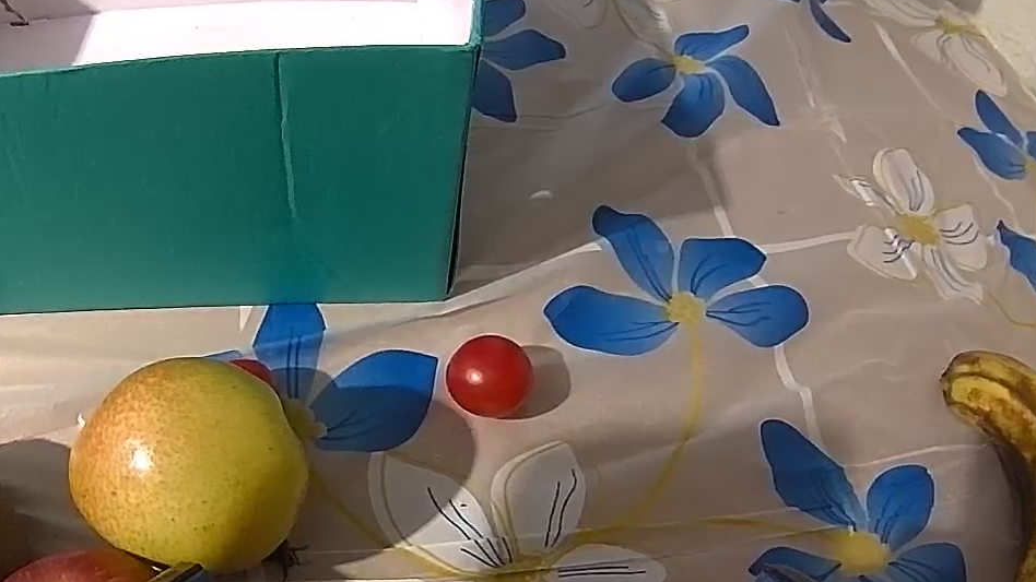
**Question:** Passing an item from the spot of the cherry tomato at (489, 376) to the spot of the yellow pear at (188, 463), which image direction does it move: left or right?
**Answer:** Left.

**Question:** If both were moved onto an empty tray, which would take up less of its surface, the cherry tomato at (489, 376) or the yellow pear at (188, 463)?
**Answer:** The cherry tomato.

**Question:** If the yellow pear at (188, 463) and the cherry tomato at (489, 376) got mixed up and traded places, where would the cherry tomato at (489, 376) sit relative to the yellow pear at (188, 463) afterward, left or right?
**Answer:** Left.

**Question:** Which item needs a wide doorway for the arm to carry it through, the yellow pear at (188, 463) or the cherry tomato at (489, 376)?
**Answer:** The yellow pear.

